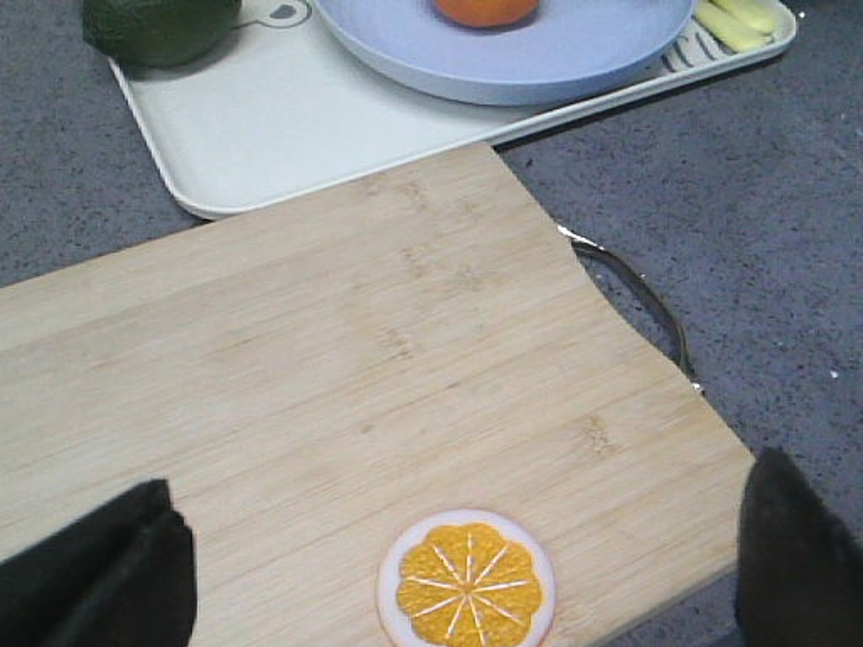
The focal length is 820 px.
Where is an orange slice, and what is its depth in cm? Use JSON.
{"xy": [466, 590], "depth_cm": 27.2}
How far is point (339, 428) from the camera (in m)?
0.311
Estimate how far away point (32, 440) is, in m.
0.302
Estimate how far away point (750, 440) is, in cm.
33.4
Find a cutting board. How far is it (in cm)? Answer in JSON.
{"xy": [285, 406], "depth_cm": 31.6}
